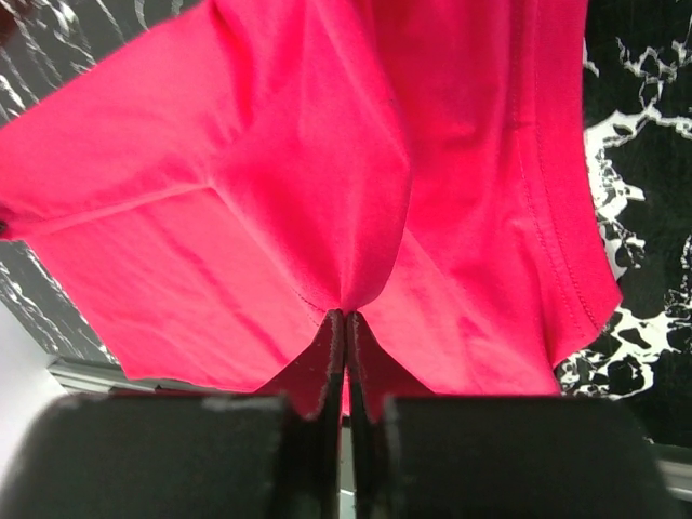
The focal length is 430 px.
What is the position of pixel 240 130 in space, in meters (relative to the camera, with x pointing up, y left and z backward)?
(0.082, 0.068, -0.260)

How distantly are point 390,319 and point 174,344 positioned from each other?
298mm

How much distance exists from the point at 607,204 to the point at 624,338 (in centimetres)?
8.5

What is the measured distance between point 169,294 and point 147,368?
0.625 ft

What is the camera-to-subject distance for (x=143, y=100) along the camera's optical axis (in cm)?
29.1

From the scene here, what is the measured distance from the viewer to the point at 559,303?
23.2 cm

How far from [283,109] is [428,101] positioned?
0.266 feet

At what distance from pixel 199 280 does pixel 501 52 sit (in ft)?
1.027

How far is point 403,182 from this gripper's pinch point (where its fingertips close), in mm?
75

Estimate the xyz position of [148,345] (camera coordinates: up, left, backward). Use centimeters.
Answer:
(-10.1, 25.1, -52.4)

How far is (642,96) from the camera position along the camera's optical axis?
0.174m

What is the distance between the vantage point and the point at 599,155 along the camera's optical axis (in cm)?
19.2

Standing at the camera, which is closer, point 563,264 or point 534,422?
point 534,422

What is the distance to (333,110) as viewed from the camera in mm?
216

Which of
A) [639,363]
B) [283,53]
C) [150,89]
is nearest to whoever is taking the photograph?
[283,53]

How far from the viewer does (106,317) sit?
1.735 feet

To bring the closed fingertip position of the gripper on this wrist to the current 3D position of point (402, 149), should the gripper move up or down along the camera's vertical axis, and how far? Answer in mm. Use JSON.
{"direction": "up", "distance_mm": 72}

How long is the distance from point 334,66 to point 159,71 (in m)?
0.136

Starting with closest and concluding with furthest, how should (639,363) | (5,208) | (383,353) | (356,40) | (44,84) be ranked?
1. (383,353)
2. (356,40)
3. (639,363)
4. (44,84)
5. (5,208)

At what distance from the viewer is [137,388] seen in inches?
24.76

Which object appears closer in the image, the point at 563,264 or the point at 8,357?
the point at 563,264

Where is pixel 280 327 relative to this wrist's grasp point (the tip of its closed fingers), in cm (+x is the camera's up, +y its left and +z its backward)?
(-3.6, 6.0, -22.6)

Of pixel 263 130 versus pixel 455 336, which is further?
pixel 455 336

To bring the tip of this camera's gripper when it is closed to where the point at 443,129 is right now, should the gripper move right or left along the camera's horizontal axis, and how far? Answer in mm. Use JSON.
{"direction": "right", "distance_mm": 49}

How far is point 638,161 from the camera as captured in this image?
7.36 inches

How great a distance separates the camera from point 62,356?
0.703 metres

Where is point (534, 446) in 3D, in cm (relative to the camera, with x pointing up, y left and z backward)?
(-1.4, -1.4, -3.2)
